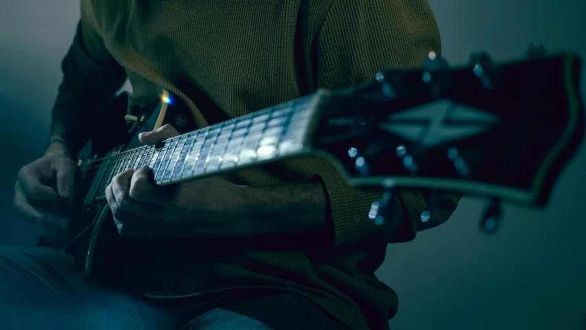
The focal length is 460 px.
Side to side, the width of the fretboard near column 217, row 147 is about 1.9 inches.
From where the picture was taken, the fretboard near column 217, row 147 is about 19.9 inches away.
The range from the camera to the electric guitar near column 365, row 137 is 16.0 inches.
